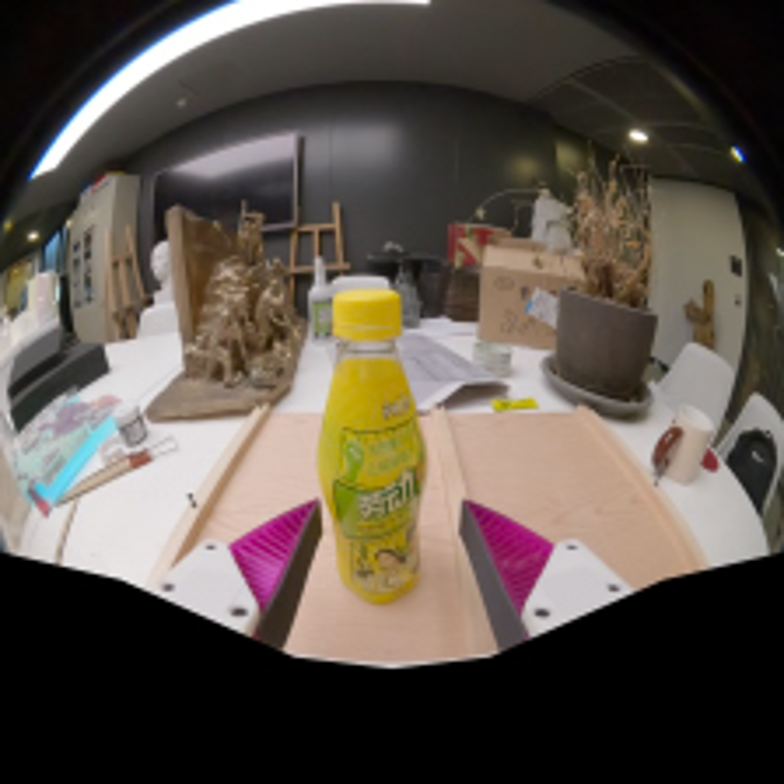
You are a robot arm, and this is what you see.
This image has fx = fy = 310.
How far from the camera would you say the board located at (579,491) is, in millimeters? Maybe 307 millimeters.
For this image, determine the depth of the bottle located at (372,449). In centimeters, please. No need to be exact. I'd say 14 centimeters.
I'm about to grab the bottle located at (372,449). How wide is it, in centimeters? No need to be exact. Just about 5 centimeters.
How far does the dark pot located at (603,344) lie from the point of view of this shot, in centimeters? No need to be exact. The depth is 43 centimeters.
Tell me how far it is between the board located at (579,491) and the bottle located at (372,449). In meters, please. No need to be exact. My estimate is 0.30 meters.
